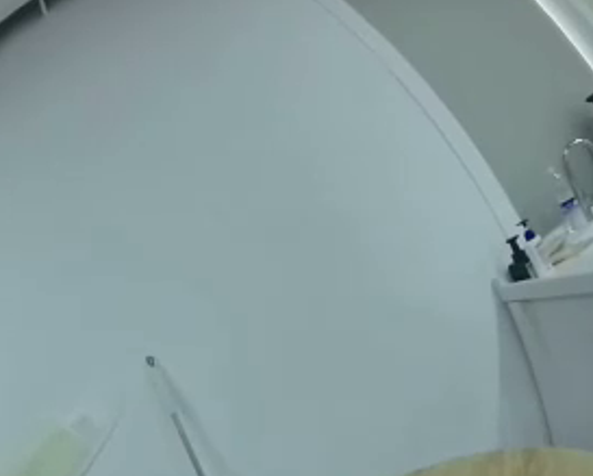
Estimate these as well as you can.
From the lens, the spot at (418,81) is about 45 inches away.
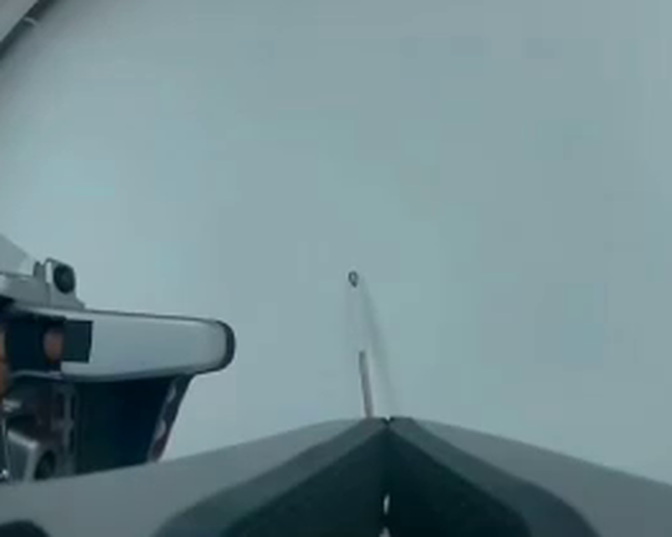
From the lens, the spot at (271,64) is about 37 inches away.
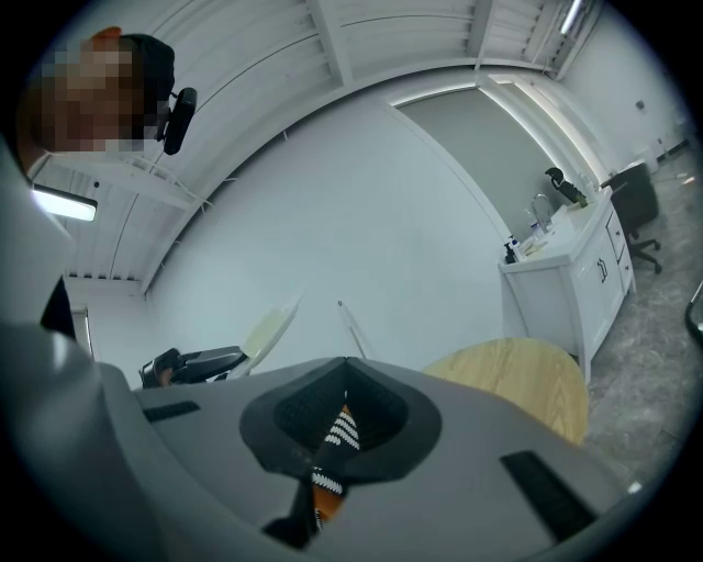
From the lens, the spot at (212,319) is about 51 inches away.
